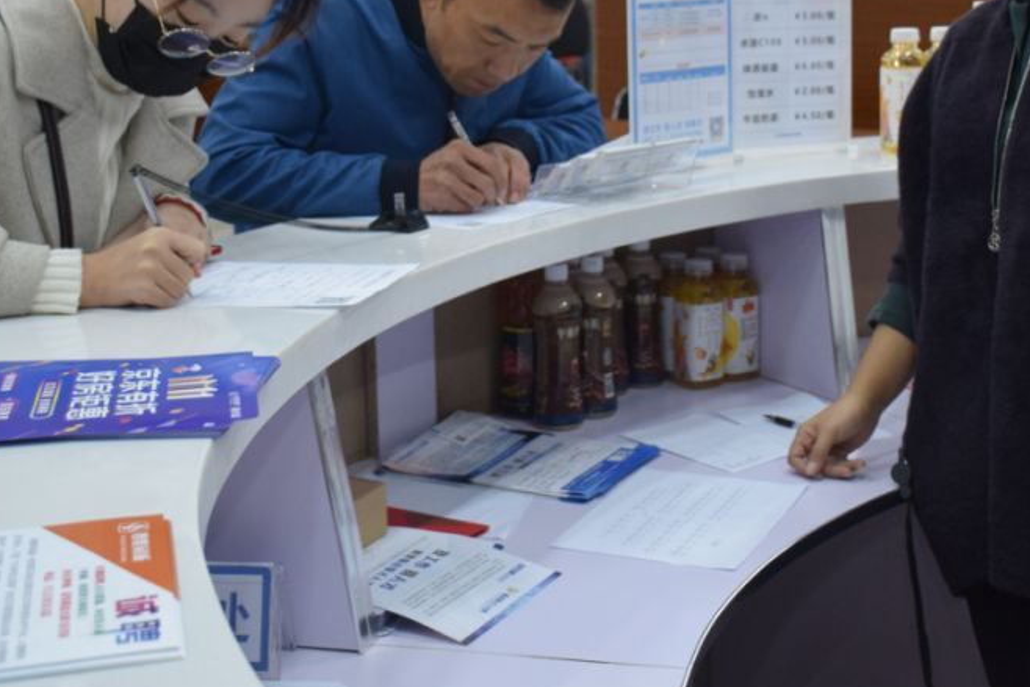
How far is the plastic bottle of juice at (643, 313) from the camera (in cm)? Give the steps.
Opposite edges: (641, 243), (645, 385)
Real span ≈ 25.1 cm
Apparent span = √((645 − 641)² + (385 − 243)²) = 142 px
Focal length ≈ 1480 px
Depth = focal length × real span ÷ apparent span = 1480 × 25.1 ÷ 142 = 261.6 cm
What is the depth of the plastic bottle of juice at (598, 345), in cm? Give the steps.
Opposite edges: (595, 254), (605, 416)
Real span ≈ 26.8 cm
Apparent span = √((605 − 595)² + (416 − 254)²) = 162 px
Depth = focal length × real span ÷ apparent span = 1480 × 26.8 ÷ 162 = 244.8 cm
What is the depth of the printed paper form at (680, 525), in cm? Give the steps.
Opposite edges: (556, 547), (803, 487)
Real span ≈ 34.8 cm
Apparent span = √((803 − 556)² + (547 − 487)²) = 254 px
Depth = focal length × real span ÷ apparent span = 1480 × 34.8 ÷ 254 = 202.8 cm
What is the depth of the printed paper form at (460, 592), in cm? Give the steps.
Opposite edges: (368, 549), (514, 609)
Real span ≈ 19.4 cm
Apparent span = √((514 − 368)² + (609 − 549)²) = 158 px
Depth = focal length × real span ÷ apparent span = 1480 × 19.4 ÷ 158 = 181.7 cm
